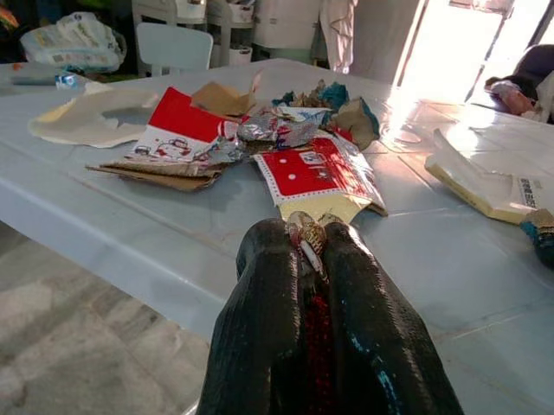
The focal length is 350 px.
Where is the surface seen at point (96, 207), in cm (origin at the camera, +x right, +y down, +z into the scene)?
(-12.5, 0.2, 24.0)

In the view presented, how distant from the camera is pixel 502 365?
18.3 centimetres

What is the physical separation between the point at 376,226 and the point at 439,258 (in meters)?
0.05

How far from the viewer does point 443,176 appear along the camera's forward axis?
0.32 meters

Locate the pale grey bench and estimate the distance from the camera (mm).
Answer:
[131, 216], 238 mm

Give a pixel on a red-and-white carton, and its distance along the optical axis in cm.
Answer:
[304, 173], 27.2 cm

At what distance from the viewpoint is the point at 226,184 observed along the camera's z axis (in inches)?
11.50

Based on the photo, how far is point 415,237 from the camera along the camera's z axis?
0.28m

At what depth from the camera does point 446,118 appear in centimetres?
63.6

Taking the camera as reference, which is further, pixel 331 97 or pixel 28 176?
pixel 331 97

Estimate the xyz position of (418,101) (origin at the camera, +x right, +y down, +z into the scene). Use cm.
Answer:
(28.6, -21.1, 71.6)

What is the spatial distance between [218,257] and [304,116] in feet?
0.45

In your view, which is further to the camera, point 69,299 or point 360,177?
point 69,299

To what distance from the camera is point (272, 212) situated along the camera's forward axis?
0.27 meters

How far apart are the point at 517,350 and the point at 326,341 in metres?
0.18

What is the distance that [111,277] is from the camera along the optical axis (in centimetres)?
22.3

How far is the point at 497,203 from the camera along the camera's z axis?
0.33 m

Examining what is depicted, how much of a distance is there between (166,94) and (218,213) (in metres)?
0.17

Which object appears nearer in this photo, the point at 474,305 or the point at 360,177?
the point at 474,305
